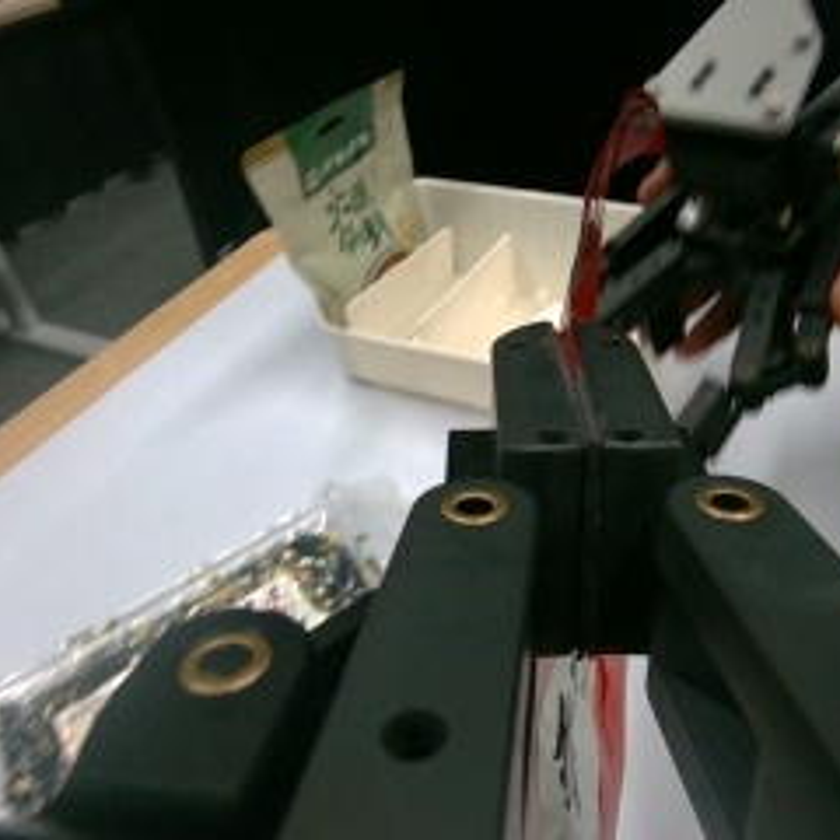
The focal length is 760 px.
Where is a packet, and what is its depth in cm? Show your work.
Location: (327, 173)
Edges: (317, 113), (396, 262)
Size in pixels = √((396 − 317)² + (262 − 113)²) = 169 px
Real size ≈ 11.6 cm
Distance = focal length × real size ÷ size in pixels = 760 × 11.6 ÷ 169 = 52.2 cm
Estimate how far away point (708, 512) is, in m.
0.077
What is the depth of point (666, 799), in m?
0.311
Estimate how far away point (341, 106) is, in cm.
46.8
